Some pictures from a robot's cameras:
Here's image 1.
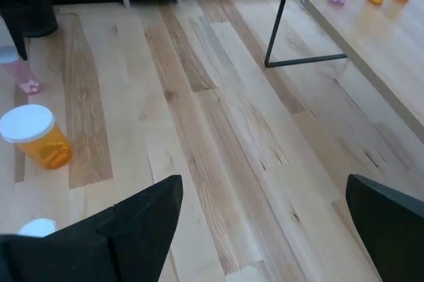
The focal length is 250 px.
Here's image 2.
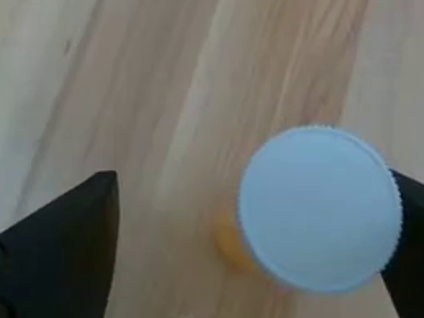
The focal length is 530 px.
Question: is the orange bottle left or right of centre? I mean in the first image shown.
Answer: Left

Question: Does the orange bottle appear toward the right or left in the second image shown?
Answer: Right

